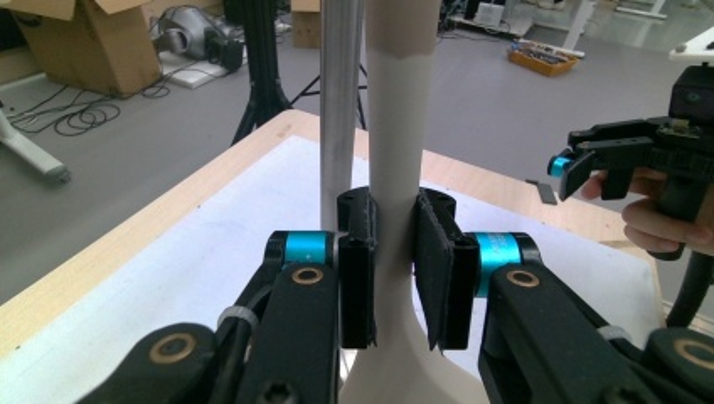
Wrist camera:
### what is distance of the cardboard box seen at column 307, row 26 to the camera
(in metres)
2.540

